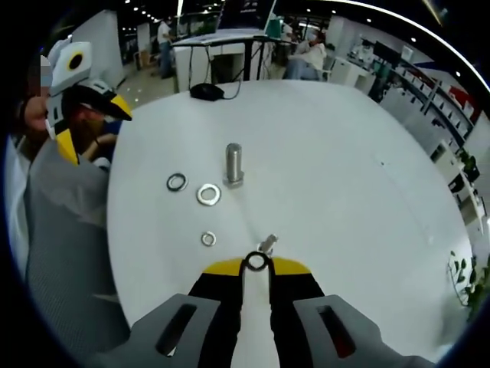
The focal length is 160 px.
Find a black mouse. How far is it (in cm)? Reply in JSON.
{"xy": [203, 91], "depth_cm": 38.3}
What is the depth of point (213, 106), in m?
0.374
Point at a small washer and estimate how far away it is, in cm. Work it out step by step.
Position in the image: (208, 202)
Endpoints: (197, 195), (220, 195)
Size in pixels = 220 - 197 = 23 px
Physical size ≈ 3.4 cm
Depth = focal length × physical size / size in pixels = 160 × 3.4 / 23 = 23.7 cm
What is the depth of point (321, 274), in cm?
17.5
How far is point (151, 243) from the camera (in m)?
0.181
